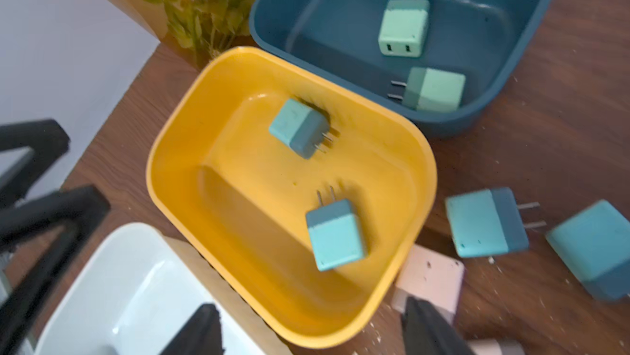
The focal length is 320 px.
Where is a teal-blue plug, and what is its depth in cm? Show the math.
Position in the image: (333, 225)
Opposite edges: (309, 233), (359, 221)
Size in pixels = √((359 − 309)² + (233 − 221)²) = 51 px
True size ≈ 4.2 cm
Depth = focal length × true size ÷ size in pixels = 320 × 4.2 ÷ 51 = 26.4 cm
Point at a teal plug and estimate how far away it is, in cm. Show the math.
Position in the image: (435, 88)
Opposite edges: (392, 84), (462, 95)
Size in pixels = √((462 − 392)² + (95 − 84)²) = 71 px
True size ≈ 6.6 cm
Depth = focal length × true size ÷ size in pixels = 320 × 6.6 ÷ 71 = 29.7 cm
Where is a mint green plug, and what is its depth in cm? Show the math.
Position in the image: (403, 31)
Opposite edges: (381, 24), (426, 29)
Size in pixels = √((426 − 381)² + (29 − 24)²) = 45 px
True size ≈ 4.2 cm
Depth = focal length × true size ÷ size in pixels = 320 × 4.2 ÷ 45 = 29.9 cm
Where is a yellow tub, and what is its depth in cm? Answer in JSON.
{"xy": [231, 186], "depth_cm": 34.6}
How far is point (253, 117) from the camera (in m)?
0.37
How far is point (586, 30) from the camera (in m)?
0.29
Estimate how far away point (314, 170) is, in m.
0.32
